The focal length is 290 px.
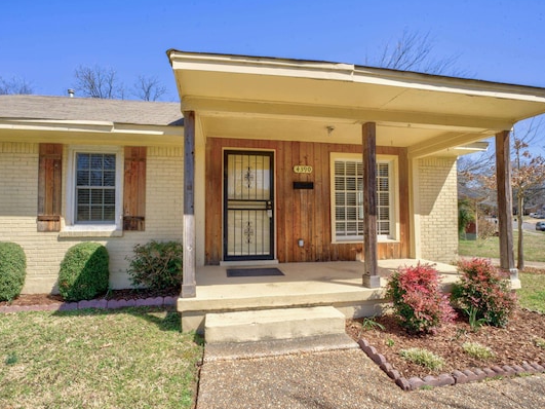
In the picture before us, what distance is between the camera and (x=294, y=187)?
6.00m

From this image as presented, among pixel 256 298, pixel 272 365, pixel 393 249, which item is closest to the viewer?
pixel 272 365

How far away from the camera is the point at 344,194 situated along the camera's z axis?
21.1 feet

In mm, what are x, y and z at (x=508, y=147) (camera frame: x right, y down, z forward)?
(3747, -904, 4797)

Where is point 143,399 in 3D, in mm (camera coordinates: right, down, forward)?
(-1041, 1564, 2225)

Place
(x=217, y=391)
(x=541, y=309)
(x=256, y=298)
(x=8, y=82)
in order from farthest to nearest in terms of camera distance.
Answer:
(x=8, y=82), (x=541, y=309), (x=256, y=298), (x=217, y=391)

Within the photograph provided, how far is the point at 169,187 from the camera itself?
525 centimetres

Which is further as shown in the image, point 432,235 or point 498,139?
point 432,235

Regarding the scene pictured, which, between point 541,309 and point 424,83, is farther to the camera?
point 541,309

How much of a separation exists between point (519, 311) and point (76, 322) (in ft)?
20.8

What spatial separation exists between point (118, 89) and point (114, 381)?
1912 cm

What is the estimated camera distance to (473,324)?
12.4ft

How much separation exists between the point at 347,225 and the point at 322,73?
12.6 ft

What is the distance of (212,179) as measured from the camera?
18.5 feet

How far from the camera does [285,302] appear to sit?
3660 millimetres

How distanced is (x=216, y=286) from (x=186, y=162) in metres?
1.78

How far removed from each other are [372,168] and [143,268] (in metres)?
4.06

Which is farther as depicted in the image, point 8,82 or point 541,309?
point 8,82

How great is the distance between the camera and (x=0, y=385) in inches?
91.8

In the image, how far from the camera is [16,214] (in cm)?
474

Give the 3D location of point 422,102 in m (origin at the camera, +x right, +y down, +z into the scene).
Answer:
(2.04, -1.40, 4.06)

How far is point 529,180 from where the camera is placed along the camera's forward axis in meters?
8.28

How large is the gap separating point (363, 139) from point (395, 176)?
2793 mm
